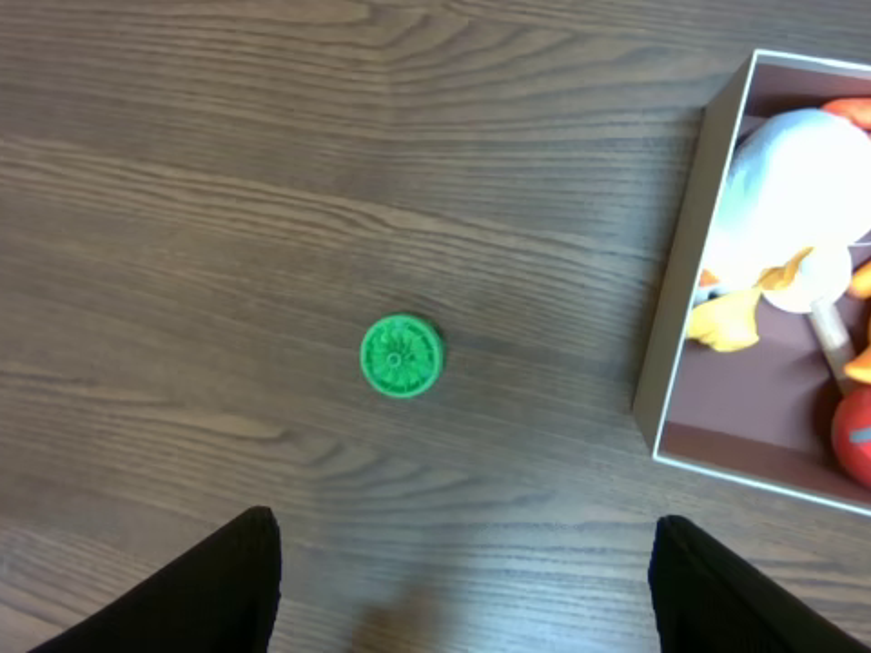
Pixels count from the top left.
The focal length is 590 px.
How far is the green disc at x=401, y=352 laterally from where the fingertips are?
4.2 cm left.
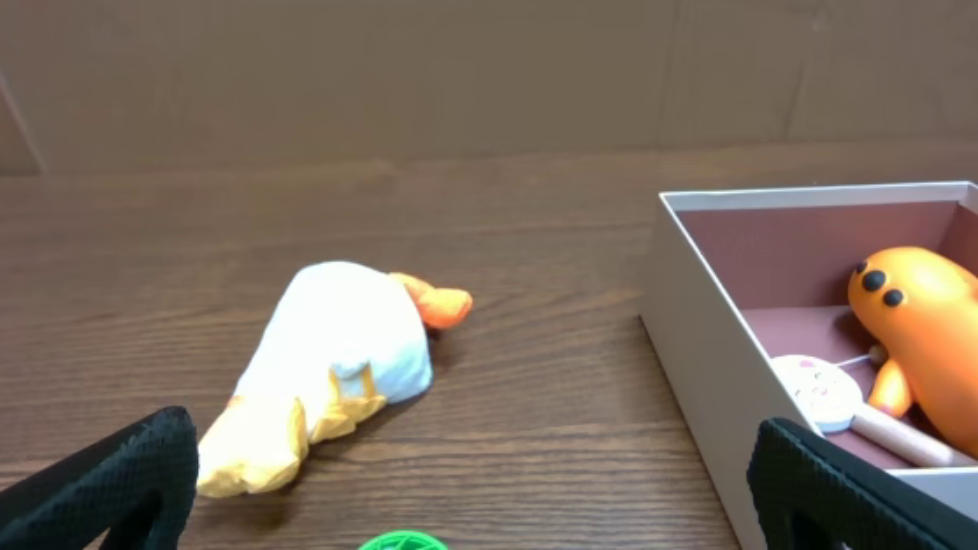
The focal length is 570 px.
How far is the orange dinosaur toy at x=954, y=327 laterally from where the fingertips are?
23.8 cm right.
